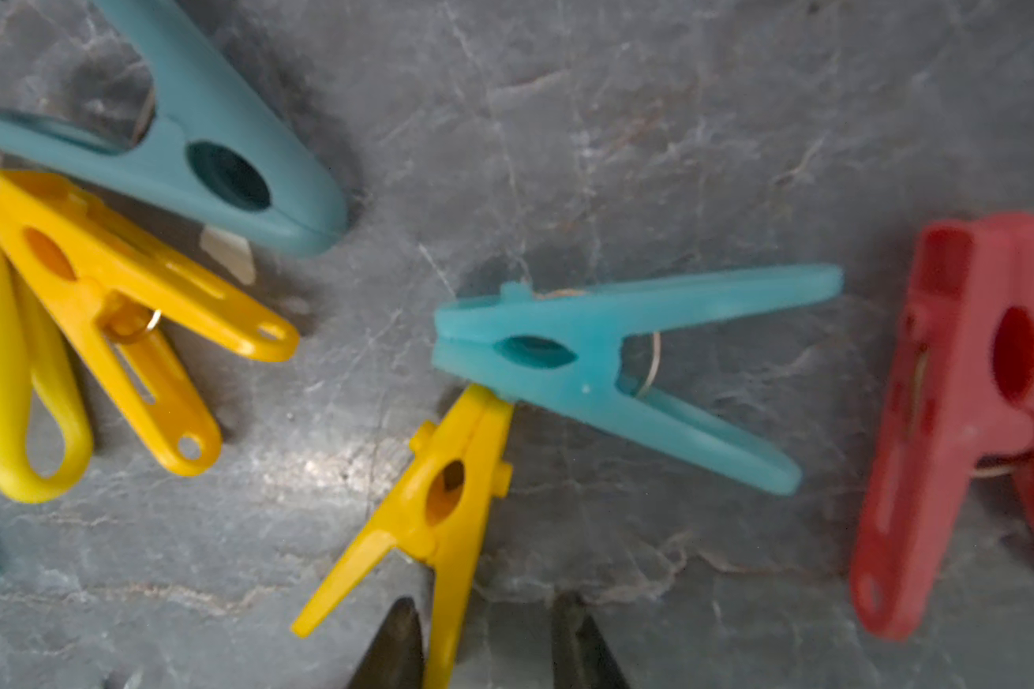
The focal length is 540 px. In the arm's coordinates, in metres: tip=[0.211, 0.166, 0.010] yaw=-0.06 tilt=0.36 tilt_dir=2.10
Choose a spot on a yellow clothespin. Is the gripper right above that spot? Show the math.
Yellow clothespin: pixel (447, 494)
Going straight down, the gripper lands at: (482, 623)
Gap right in the picture ≈ -0.005 m
Gap up in the picture ≈ 0.026 m
Picture right, in the arm's axes = (cos(yaw), sin(yaw)) = (cos(-0.06), sin(-0.06)) = (0.998, -0.060)
Picture up, in the arm's axes = (-sin(yaw), cos(yaw)) = (0.060, 0.998)
Move = gap right * picture right + gap up * picture up = -0.005 * (0.998, -0.060) + 0.026 * (0.060, 0.998) = (-0.003, 0.026) m
Target = tip + move = (0.211, 0.166) + (-0.003, 0.026) = (0.208, 0.192) m
Length of the move = sqrt((-0.003)^2 + 0.026^2) = 0.026 m
Lined up (within 0.02 m)? 0.026 >= 0.02, so no
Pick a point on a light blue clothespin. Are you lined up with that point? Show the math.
Light blue clothespin: pixel (602, 361)
Going straight down, the gripper lands at: (482, 623)
Gap right in the picture ≈ 0.019 m
Gap up in the picture ≈ 0.049 m
Picture right, in the arm's axes = (cos(yaw), sin(yaw)) = (cos(-0.06), sin(-0.06)) = (0.998, -0.060)
Picture up, in the arm's axes = (-sin(yaw), cos(yaw)) = (0.060, 0.998)
Move = gap right * picture right + gap up * picture up = 0.019 * (0.998, -0.060) + 0.049 * (0.060, 0.998) = (0.022, 0.048) m
Target = tip + move = (0.211, 0.166) + (0.022, 0.048) = (0.233, 0.214) m
Length of the move = sqrt(0.022^2 + 0.048^2) = 0.053 m
Lined up (within 0.02 m)? 0.053 >= 0.02, so no
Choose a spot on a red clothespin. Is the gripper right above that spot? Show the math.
Red clothespin: pixel (995, 427)
Going straight down, the gripper lands at: (482, 623)
Gap right in the picture ≈ 0.069 m
Gap up in the picture ≈ 0.043 m
Picture right, in the arm's axes = (cos(yaw), sin(yaw)) = (cos(-0.06), sin(-0.06)) = (0.998, -0.060)
Picture up, in the arm's axes = (-sin(yaw), cos(yaw)) = (0.060, 0.998)
Move = gap right * picture right + gap up * picture up = 0.069 * (0.998, -0.060) + 0.043 * (0.060, 0.998) = (0.071, 0.039) m
Target = tip + move = (0.211, 0.166) + (0.071, 0.039) = (0.282, 0.205) m
Length of the move = sqrt(0.071^2 + 0.039^2) = 0.081 m
Lined up (within 0.02 m)? 0.081 >= 0.02, so no
